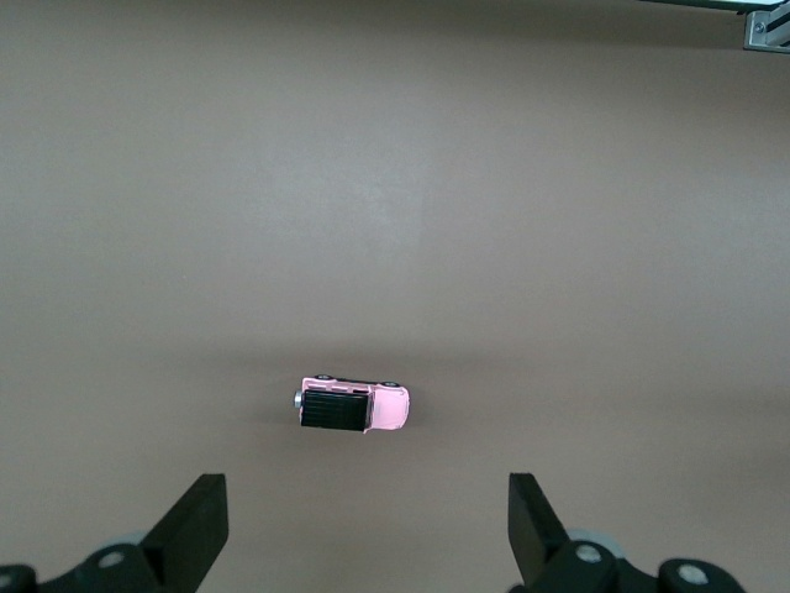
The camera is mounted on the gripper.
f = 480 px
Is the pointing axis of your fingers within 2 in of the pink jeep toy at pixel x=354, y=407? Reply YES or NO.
NO
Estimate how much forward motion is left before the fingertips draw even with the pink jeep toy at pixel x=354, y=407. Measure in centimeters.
36 cm
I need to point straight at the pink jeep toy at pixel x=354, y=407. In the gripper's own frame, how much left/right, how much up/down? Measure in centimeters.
4 cm to the left; 9 cm down
